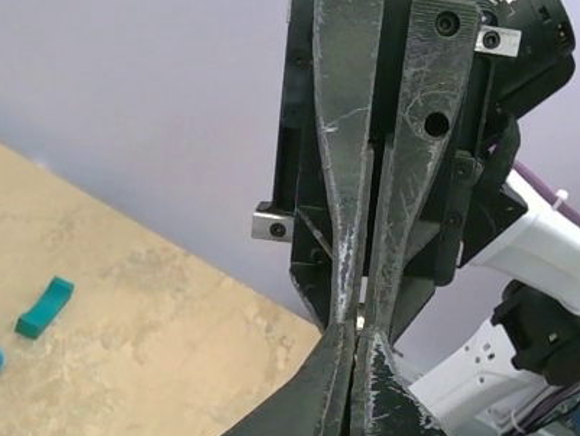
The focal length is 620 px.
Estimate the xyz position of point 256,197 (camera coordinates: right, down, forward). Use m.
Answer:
(-0.043, -0.028, 0.901)

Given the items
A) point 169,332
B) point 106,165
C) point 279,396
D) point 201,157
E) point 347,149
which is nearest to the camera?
point 279,396

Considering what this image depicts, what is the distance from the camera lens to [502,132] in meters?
0.318

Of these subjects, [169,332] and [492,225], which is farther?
[169,332]

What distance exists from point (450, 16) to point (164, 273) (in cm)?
75.6

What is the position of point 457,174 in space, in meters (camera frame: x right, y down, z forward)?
(0.060, -0.015, 0.215)

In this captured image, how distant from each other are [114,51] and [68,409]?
448mm

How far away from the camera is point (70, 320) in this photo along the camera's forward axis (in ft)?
2.569

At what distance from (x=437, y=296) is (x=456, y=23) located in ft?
2.392

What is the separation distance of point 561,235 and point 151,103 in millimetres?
622

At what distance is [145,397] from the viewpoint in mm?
747

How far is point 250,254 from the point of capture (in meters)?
0.950

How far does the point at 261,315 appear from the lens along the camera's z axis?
0.913 m

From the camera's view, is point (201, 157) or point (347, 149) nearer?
point (347, 149)

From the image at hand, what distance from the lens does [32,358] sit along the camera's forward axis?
0.730 m

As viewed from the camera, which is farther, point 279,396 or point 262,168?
point 262,168

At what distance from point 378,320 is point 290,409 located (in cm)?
6.5

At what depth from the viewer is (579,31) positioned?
24.94 inches

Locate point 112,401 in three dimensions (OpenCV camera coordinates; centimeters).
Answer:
(-19.5, 20.6, 72.8)

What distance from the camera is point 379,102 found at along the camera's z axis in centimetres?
19.7

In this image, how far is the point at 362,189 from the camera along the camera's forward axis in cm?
17.7

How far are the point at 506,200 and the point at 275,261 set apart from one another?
0.616m

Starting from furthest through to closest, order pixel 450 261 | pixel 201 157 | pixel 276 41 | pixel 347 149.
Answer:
pixel 201 157
pixel 276 41
pixel 450 261
pixel 347 149
